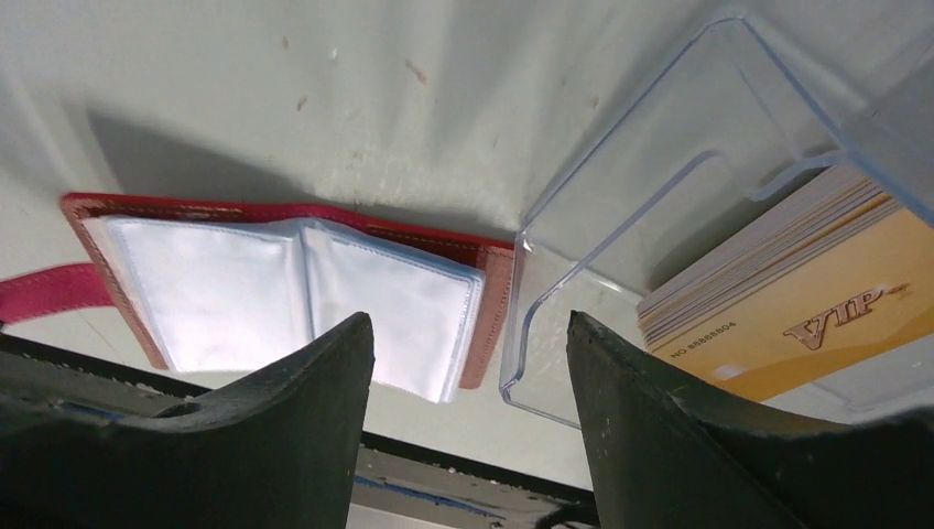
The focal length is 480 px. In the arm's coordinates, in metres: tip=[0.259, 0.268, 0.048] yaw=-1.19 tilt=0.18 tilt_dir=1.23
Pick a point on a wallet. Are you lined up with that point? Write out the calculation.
Wallet: at (485, 254)
Going straight down, the gripper lands at: (482, 250)
Gap right in the image: about 0.001 m
Gap up in the image: about -0.003 m
Image right, in the arm's axes = (cos(yaw), sin(yaw)) = (cos(-1.19), sin(-1.19)) = (0.372, -0.928)
Image up, in the arm's axes = (-sin(yaw), cos(yaw)) = (0.928, 0.372)
Move = gap right * image right + gap up * image up = 0.001 * (0.372, -0.928) + (-0.003) * (0.928, 0.372) = (-0.002, -0.002) m
New position = tip + move = (0.259, 0.268) + (-0.002, -0.002) = (0.257, 0.266) m
Length of the move = sqrt((-0.002)^2 + (-0.002)^2) = 0.003 m
Lined up (within 0.02 m)? 0.003 < 0.02, so yes
